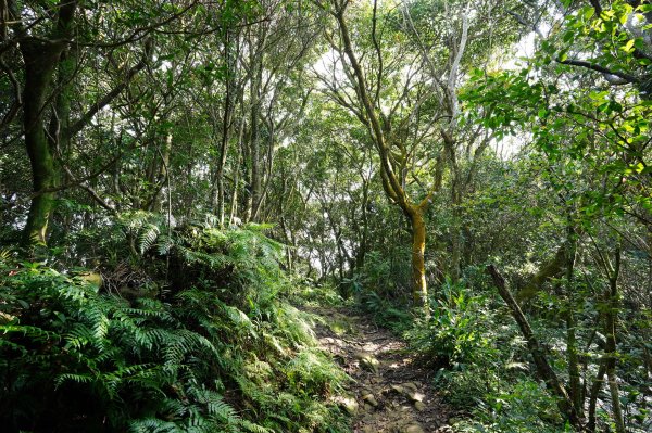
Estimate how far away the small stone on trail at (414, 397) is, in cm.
554.1
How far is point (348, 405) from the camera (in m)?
5.04
